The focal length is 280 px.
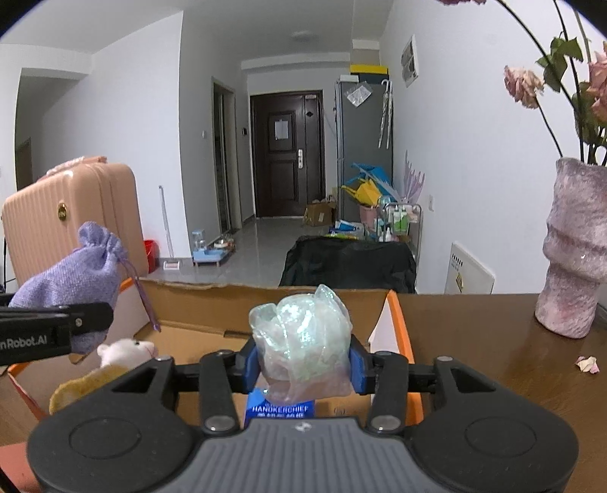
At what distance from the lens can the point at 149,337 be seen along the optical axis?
319 millimetres

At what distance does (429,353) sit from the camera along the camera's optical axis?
0.928 ft

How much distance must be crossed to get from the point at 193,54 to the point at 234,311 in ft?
10.130

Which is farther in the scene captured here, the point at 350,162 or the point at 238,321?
the point at 350,162

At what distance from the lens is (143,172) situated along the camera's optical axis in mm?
2324

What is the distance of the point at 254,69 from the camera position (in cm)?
353.2

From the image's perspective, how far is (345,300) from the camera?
0.288 m

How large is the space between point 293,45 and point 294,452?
14.128 ft

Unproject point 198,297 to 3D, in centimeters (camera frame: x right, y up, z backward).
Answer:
(-12.6, -2.9, -32.0)

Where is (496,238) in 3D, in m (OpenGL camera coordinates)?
(0.669, 0.122, -0.814)

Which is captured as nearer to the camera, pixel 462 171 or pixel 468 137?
pixel 468 137

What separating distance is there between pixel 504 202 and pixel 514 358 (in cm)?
73.0

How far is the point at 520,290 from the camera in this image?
0.670 meters

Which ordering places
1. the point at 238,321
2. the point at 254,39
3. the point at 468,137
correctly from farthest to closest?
the point at 254,39, the point at 468,137, the point at 238,321

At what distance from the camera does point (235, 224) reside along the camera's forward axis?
12.431ft

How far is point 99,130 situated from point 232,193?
6.452 ft

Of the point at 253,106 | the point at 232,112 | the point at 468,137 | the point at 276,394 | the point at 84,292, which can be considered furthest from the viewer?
the point at 253,106

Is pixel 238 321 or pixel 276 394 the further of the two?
pixel 238 321

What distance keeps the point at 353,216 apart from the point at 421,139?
1237 mm

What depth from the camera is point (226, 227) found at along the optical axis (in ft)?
11.685

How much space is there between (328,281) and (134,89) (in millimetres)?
2731

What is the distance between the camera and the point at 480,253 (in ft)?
3.104

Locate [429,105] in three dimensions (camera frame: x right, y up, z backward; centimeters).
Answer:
(73.5, 98.9, -132.7)
